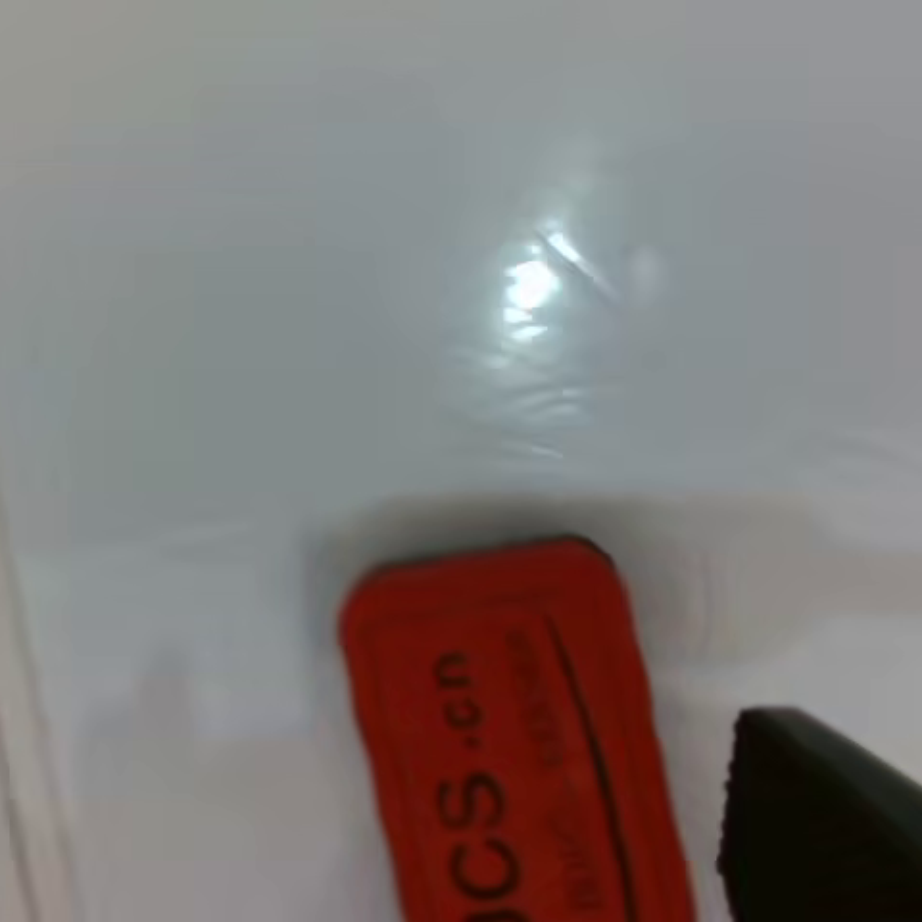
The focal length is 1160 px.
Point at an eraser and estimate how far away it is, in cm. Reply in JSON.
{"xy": [519, 730], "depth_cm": 21.6}
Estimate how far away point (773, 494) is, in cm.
22.1
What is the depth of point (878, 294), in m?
0.215
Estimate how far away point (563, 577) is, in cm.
21.2
